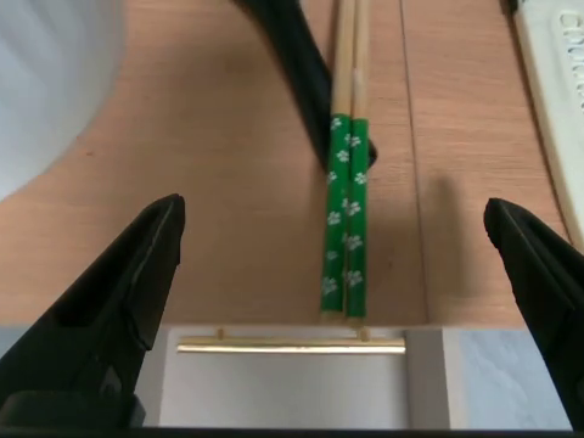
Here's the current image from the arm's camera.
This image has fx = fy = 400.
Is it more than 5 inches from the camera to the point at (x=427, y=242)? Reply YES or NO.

YES

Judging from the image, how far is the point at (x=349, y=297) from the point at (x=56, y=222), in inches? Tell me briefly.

approx 5 inches

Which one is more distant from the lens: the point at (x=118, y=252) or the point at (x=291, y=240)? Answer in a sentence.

The point at (x=291, y=240) is further.

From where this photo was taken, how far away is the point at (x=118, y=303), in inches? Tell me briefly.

3 inches from the camera.

